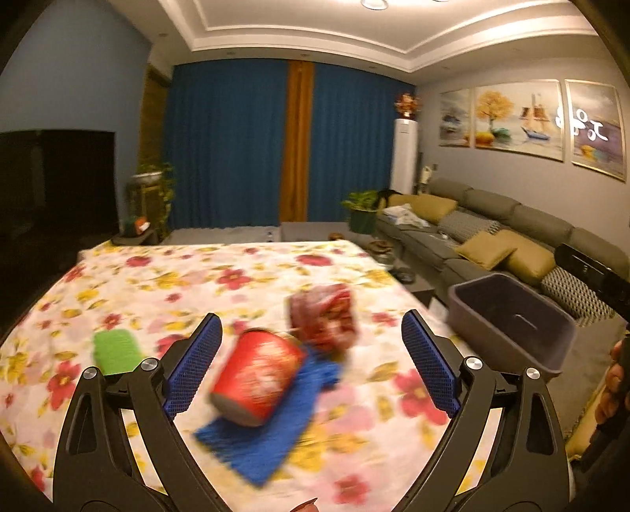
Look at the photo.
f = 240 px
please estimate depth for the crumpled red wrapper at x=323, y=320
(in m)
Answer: 0.26 meters
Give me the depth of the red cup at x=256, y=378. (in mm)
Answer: 168 millimeters
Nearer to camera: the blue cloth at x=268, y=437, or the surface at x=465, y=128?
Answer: The blue cloth at x=268, y=437
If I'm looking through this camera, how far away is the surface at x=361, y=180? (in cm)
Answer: 336 centimeters
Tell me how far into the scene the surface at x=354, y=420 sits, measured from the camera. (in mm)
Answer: 186 millimeters
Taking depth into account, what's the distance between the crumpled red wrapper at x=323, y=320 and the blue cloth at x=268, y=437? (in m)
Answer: 0.14 meters
